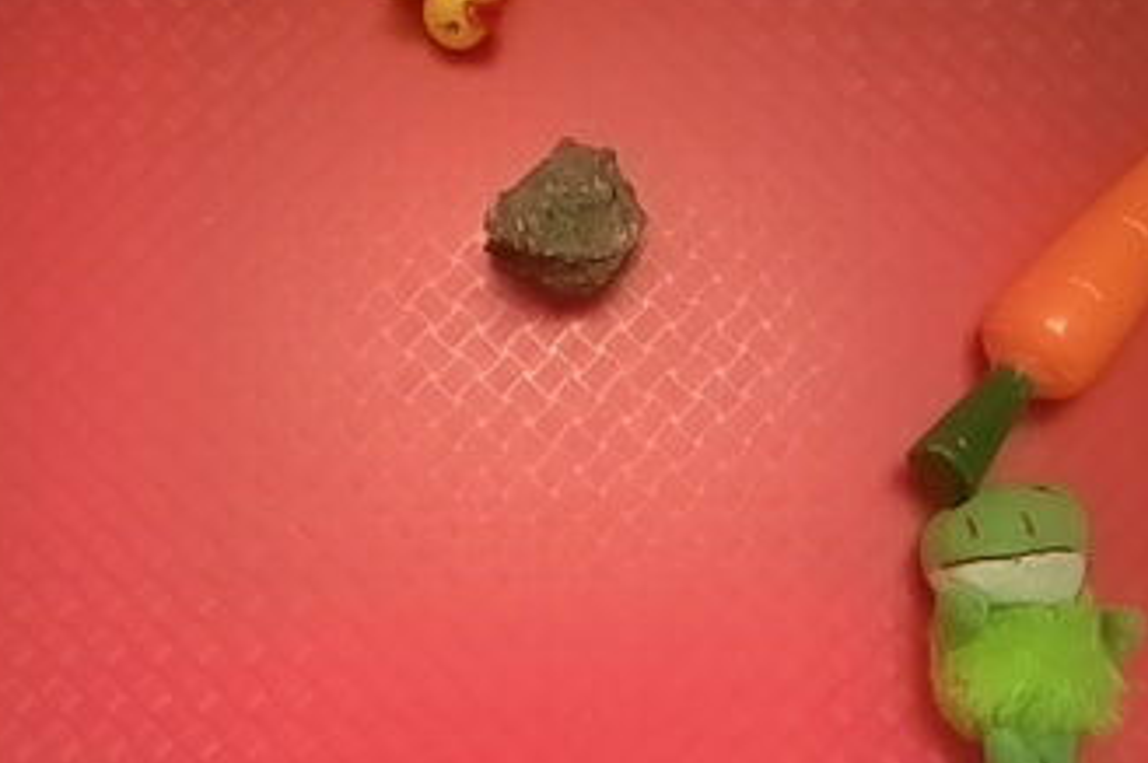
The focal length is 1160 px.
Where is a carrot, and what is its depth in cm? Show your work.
Pixel: (1090, 292)
Endpoints: (1041, 253), (1125, 337)
Span in the image = √((1125 − 1041)² + (337 − 253)²) = 119 px
True span ≈ 2.9 cm
Depth = focal length × true span / span in the image = 1160 × 2.9 / 119 = 28.3 cm
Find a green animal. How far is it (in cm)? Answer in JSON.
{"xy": [1027, 642], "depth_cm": 24.5}
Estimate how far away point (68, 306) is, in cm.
30.0
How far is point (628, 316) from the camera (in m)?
0.295
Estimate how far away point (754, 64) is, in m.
0.300
